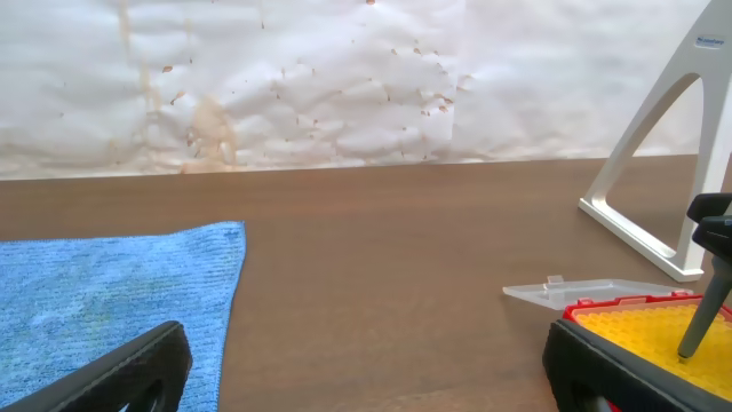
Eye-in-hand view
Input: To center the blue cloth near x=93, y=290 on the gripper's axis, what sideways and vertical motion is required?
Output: 26.6 cm to the left, 15.2 cm down
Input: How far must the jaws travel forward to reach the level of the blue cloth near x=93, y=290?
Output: 19.0 cm
